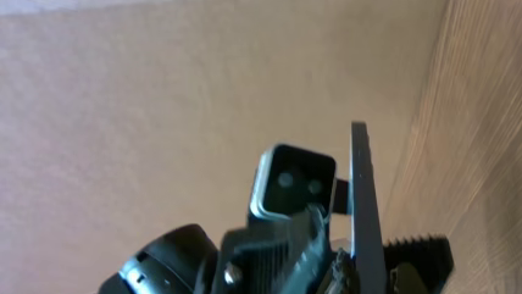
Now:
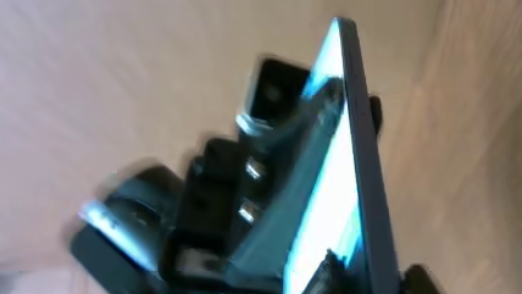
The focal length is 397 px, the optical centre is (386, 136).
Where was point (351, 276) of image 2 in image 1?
on the gripper
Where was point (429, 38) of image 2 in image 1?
[423, 81]
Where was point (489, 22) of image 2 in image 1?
[476, 71]
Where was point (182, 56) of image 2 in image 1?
[185, 107]
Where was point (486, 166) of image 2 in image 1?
[479, 207]
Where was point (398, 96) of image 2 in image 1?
[396, 136]
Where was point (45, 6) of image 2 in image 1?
[58, 69]
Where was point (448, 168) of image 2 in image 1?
[444, 207]
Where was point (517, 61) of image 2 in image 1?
[504, 109]
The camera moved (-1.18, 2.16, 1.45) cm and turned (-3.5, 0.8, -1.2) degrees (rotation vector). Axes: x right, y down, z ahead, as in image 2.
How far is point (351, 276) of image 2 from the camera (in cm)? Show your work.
Match in image 1: it moves with the camera, so can't triangulate
Estimated depth ≈ 8.6 cm
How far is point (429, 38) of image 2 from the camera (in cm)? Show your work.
Match in image 1: (423, 81)
Lens distortion: small
Corrected for the turn = (423, 81) rotated by (3.5, -0.8, 1.2) degrees = (419, 57)
Shift in y = 57 - 38 = 19 px
Pixels from centre = 57 - 136 = -79 px
Depth = (focal length × move down - pixels from centre × move ahead) / shift = (397 × 2.16 - (-79) × 1.45) / 19 = (857.52 - (-114.55)) / 19 = 972.07 / 19 = 51.2 cm
